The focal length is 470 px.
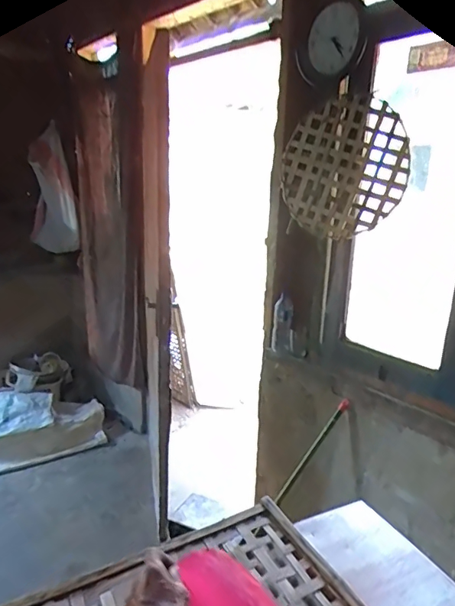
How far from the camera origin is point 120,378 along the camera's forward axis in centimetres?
260.1

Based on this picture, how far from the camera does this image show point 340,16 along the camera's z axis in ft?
3.624

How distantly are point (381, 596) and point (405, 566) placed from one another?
3.18 inches

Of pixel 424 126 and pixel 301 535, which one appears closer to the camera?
pixel 301 535

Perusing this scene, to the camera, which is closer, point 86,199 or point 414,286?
point 414,286

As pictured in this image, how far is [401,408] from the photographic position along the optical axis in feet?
4.235

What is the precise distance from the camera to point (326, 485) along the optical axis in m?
1.477

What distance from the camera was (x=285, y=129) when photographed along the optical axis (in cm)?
128.7

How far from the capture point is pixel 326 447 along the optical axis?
1.456 meters

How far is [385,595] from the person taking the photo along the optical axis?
0.821 meters

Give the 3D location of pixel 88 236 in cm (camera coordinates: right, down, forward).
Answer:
(-62.6, -29.8, 209.1)

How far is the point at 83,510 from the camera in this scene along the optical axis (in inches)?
74.32

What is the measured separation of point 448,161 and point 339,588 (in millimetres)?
920

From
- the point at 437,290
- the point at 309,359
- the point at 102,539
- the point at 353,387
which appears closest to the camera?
the point at 437,290

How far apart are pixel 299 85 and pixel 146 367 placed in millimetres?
1518

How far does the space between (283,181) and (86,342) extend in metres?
1.830

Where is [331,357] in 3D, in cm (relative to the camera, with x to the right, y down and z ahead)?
(32.3, 17.0, 147.3)

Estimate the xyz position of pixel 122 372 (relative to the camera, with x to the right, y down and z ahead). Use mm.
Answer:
(-574, 381, 2546)

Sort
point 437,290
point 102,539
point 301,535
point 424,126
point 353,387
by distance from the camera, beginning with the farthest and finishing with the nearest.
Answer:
1. point 102,539
2. point 353,387
3. point 437,290
4. point 424,126
5. point 301,535

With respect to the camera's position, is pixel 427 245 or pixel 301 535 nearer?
pixel 301 535

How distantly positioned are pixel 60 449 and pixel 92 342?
649mm

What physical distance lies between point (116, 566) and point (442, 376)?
2.948ft

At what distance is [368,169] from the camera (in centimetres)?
120.5
